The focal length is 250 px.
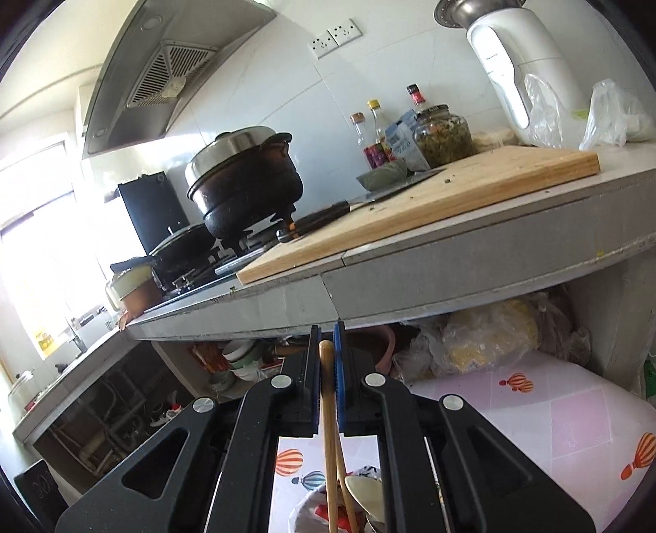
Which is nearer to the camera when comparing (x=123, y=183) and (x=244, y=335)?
(x=244, y=335)

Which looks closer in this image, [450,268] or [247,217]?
[450,268]

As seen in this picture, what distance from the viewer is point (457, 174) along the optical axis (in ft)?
0.90

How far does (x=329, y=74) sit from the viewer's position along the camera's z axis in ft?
2.03

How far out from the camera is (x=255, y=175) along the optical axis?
1.625ft

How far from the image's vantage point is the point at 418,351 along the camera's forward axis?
0.51m

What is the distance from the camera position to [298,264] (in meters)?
0.28

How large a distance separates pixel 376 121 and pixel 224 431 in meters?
0.73

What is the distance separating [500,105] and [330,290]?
2.327ft

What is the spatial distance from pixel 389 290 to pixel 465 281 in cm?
7.2

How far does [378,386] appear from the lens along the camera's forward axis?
7.6cm

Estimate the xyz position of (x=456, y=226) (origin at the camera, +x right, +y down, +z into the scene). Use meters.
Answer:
(0.105, -0.035, 0.181)

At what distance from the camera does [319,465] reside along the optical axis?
32.9 cm

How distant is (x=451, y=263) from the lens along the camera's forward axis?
0.19 m

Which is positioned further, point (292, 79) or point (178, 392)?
point (178, 392)

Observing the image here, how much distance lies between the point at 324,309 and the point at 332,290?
0.03 meters

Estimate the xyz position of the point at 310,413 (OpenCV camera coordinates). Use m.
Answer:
(-0.005, 0.045, 0.071)

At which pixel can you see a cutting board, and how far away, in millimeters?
(430,201), 199 millimeters
